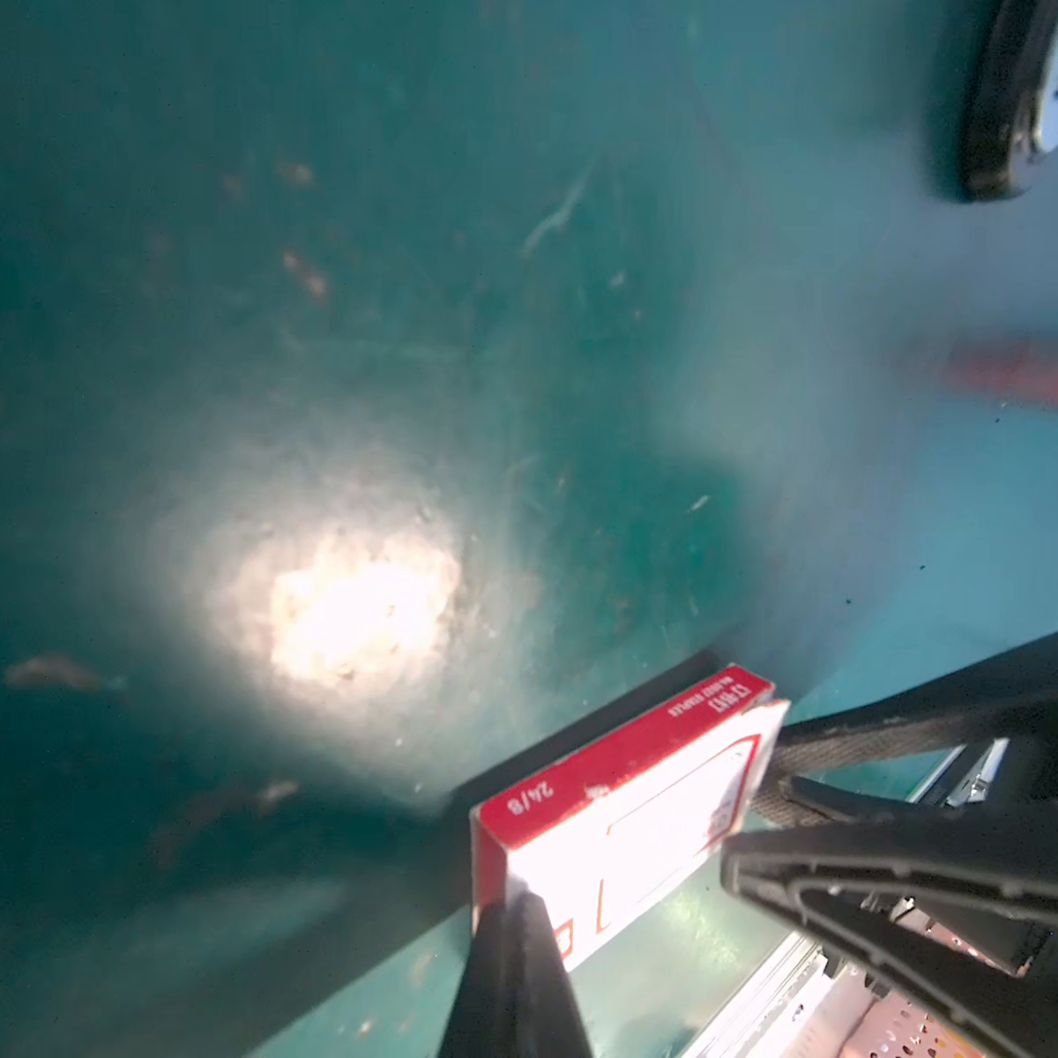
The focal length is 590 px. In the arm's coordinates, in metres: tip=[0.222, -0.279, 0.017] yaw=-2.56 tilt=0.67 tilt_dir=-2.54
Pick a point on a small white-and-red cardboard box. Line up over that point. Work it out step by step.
Small white-and-red cardboard box: pixel (608, 824)
Spot straight below the gripper: (473, 882)
Error right in the image ~ 0.018 m
Error up in the image ~ 0.010 m
Image right, in the arm's axes = (cos(yaw), sin(yaw)) = (cos(-2.56), sin(-2.56)) = (-0.836, -0.549)
Image up, in the arm's axes = (-sin(yaw), cos(yaw)) = (0.549, -0.836)
Move = error right * image right + error up * image up = 0.018 * (-0.836, -0.549) + 0.010 * (0.549, -0.836) = (-0.010, -0.018) m
Target = tip + move = (0.222, -0.279) + (-0.010, -0.018) = (0.212, -0.297) m
Length of the move = sqrt((-0.010)**2 + (-0.018)**2) = 0.021 m
Lined up before the move (within 0.02 m)? 0.021 >= 0.02, so no
